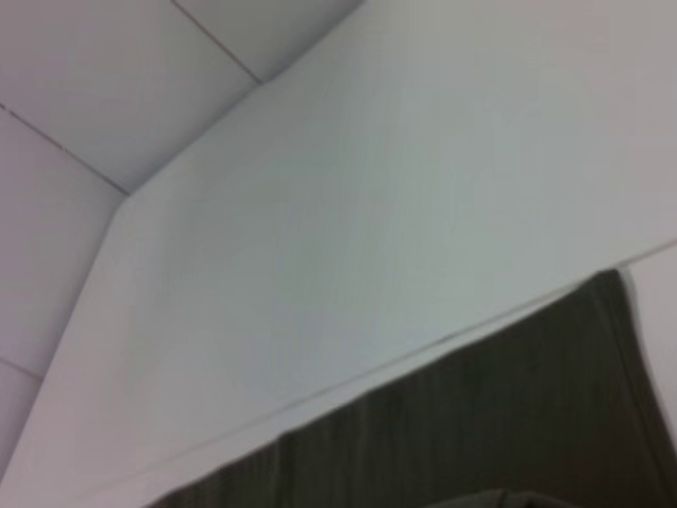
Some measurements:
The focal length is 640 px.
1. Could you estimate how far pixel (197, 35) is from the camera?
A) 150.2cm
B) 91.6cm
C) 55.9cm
B
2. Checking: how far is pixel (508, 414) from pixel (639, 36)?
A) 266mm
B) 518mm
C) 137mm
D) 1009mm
A
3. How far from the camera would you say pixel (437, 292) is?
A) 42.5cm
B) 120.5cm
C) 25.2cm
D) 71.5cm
A
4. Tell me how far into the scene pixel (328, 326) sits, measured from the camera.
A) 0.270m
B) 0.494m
B
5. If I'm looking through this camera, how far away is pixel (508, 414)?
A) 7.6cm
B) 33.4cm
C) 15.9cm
B
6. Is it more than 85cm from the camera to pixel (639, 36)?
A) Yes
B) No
B
